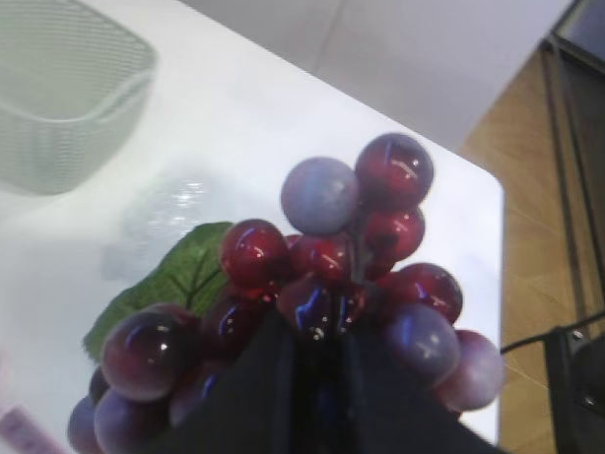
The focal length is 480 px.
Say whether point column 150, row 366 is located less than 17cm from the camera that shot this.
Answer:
Yes.
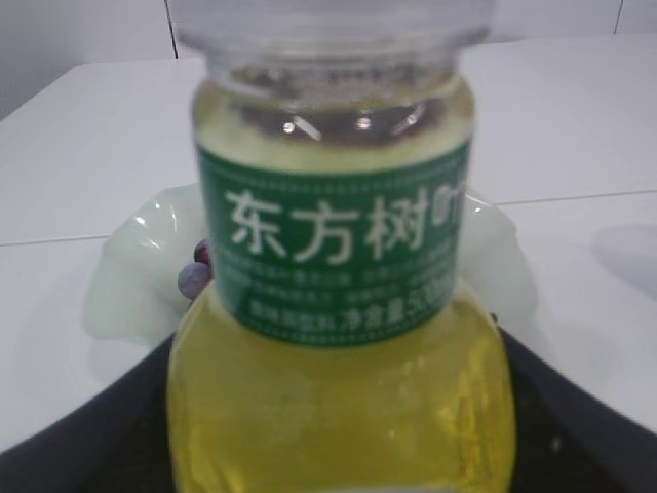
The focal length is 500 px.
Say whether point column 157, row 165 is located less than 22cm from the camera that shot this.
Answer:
No.
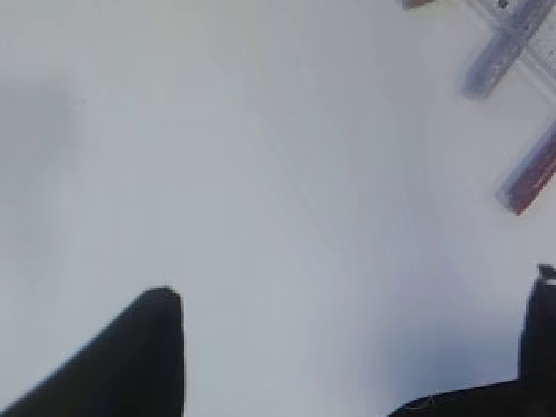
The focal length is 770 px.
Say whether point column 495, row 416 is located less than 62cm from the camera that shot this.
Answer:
Yes.
